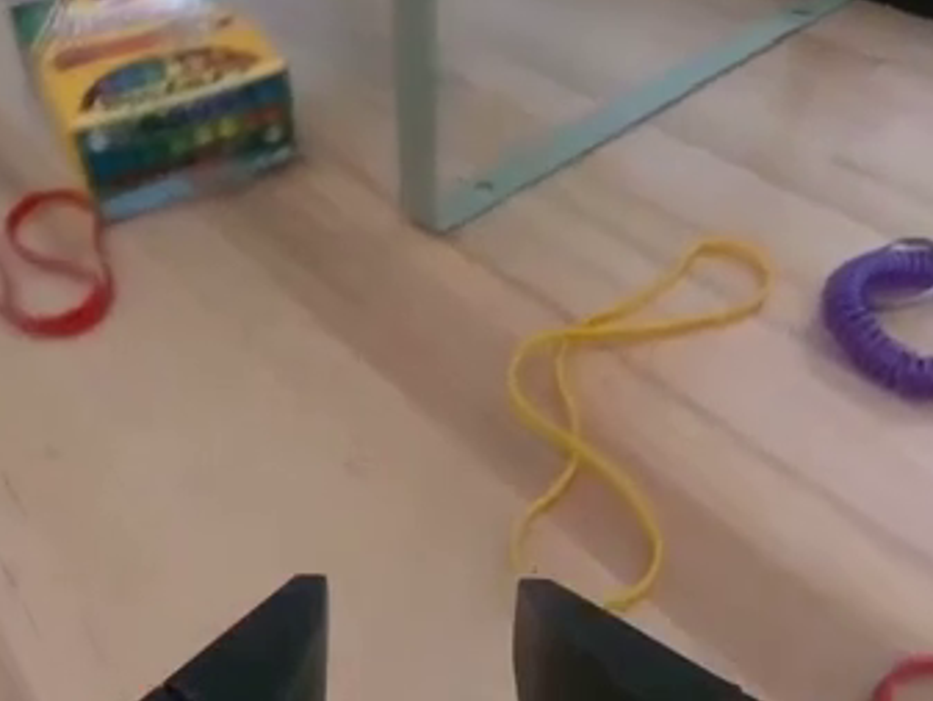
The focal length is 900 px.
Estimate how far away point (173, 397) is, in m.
0.229
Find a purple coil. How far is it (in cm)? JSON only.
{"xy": [903, 267], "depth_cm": 23.3}
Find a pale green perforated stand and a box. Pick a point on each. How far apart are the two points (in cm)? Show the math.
Pale green perforated stand: pixel (444, 206), depth: about 27.2 cm
Box: pixel (159, 67), depth: about 28.8 cm
Gap in the image plane: about 10.3 cm
Depth gap = 28.8 - 27.2 = 1.6 cm
Straight-line distance = sqrt(gap in the image plane^2 + depth gap^2) = sqrt(10.3^2 + 1.6^2) = 10.4 cm
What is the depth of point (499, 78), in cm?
32.5
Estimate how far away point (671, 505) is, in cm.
19.9
